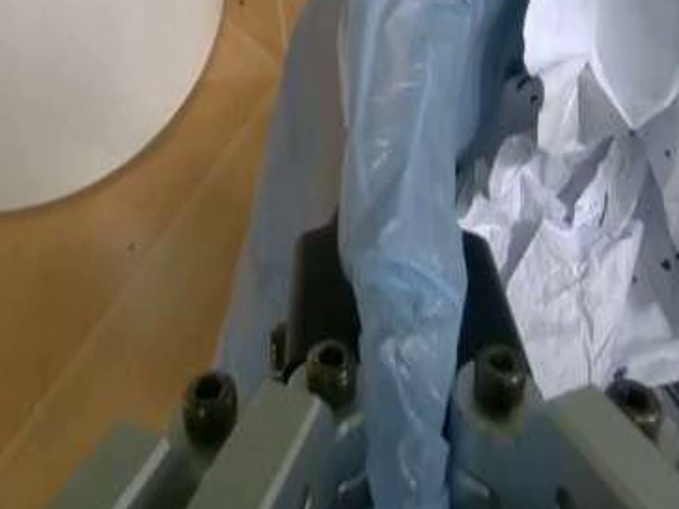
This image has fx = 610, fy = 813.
How far does the camera sit from the point at (122, 189) in inches?
=> 18.0
Please report the distance between the lens and the point at (189, 219). Answer in inches.
=> 18.0
Give me the depth of the point at (109, 179). Answer in inches.
=> 18.0
Estimate the camera's range to the point at (4, 146). Answer in inches.
=> 14.8
